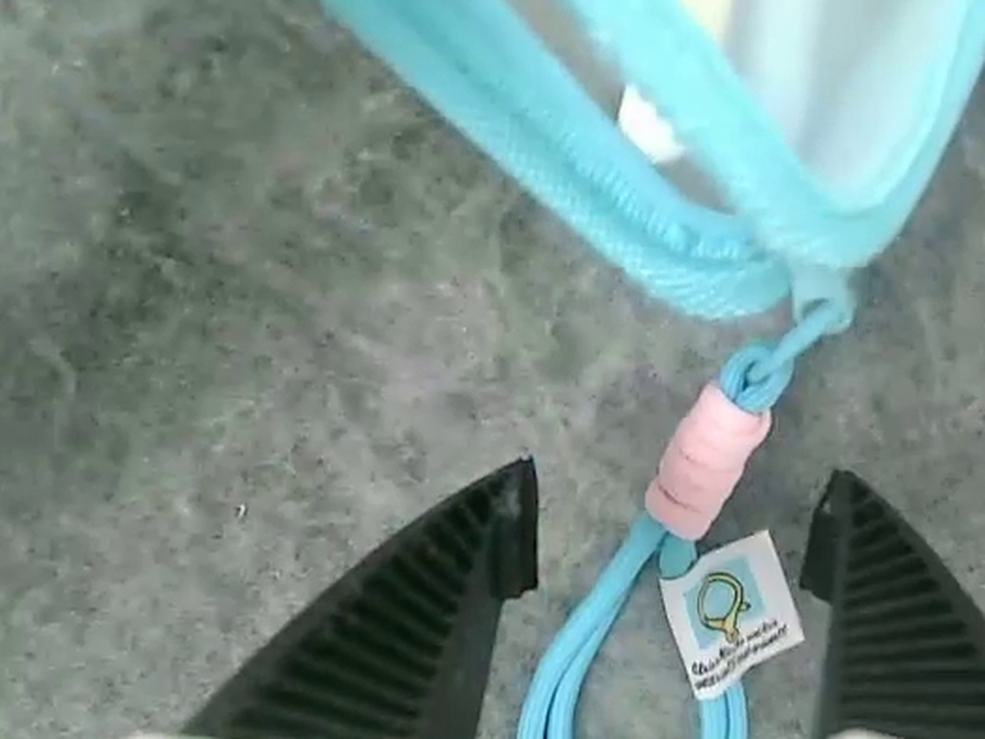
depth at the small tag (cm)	19
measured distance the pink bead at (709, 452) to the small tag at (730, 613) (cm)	5
